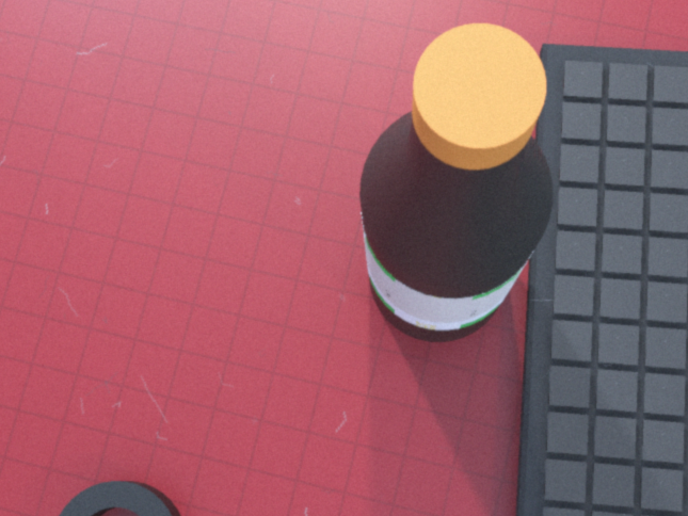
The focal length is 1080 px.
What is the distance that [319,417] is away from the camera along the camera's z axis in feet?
1.516

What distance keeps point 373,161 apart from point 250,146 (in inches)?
6.60

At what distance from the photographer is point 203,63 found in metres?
0.497

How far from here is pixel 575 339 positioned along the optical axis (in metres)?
0.447

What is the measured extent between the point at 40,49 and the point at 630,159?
27.3cm

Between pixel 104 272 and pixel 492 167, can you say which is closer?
pixel 492 167

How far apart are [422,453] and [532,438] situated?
0.154 feet

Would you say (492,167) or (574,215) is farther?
(574,215)

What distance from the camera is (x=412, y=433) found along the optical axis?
459 mm

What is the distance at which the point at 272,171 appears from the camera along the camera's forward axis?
485mm

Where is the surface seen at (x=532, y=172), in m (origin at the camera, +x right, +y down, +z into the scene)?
(0.054, -0.025, 0.310)

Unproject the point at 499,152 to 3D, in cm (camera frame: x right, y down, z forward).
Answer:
(3.6, -2.4, 25.0)

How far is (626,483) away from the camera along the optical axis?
0.435 m

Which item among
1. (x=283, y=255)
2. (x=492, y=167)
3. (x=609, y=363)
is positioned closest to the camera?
(x=492, y=167)

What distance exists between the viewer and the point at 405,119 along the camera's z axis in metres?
0.323

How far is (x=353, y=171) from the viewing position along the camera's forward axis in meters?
0.483

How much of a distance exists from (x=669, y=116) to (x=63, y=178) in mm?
269

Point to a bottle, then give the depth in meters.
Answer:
(458,186), 0.276 meters
